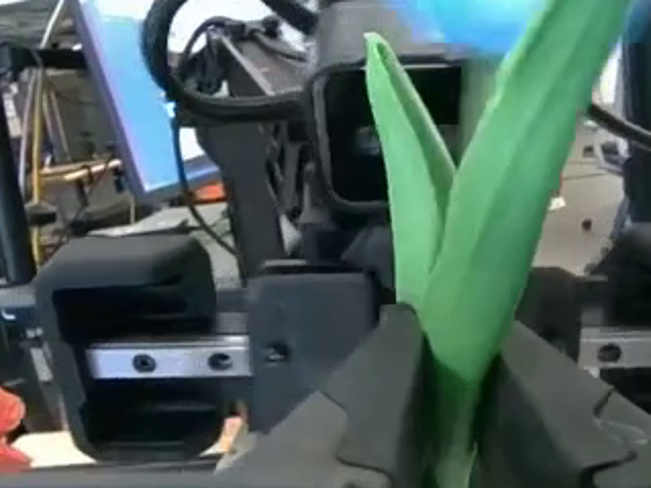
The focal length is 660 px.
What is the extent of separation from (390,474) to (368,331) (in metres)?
0.086

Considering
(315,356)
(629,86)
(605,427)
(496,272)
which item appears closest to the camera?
(605,427)

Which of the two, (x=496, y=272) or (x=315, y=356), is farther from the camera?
(x=315, y=356)

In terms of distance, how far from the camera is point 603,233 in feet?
12.364

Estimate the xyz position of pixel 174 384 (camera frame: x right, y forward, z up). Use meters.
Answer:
(-0.039, 0.180, -0.037)

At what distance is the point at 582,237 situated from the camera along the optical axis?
3.762 metres

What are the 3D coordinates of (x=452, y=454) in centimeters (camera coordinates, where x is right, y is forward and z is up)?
(1.8, 9.4, -3.0)

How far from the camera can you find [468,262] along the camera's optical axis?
86 millimetres

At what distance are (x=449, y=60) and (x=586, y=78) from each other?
73 millimetres

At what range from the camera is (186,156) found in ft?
3.312

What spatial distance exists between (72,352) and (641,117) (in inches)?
18.52

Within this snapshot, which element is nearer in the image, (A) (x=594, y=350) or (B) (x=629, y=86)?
(A) (x=594, y=350)

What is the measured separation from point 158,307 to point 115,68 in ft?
2.680

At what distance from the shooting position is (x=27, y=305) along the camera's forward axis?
1.022 meters

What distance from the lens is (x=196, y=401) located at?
182mm

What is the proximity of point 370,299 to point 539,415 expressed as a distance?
80mm

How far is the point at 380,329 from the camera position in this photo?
0.316 feet

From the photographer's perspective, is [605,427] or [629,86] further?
[629,86]

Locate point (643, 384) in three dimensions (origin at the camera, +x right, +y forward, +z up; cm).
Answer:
(8.2, 16.5, -3.6)

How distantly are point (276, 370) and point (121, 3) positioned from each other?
3.028 feet

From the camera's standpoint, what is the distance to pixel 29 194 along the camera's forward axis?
3.640 ft

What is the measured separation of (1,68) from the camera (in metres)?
1.026

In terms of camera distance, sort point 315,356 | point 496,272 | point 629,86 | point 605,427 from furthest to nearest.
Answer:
point 629,86 > point 315,356 > point 496,272 > point 605,427
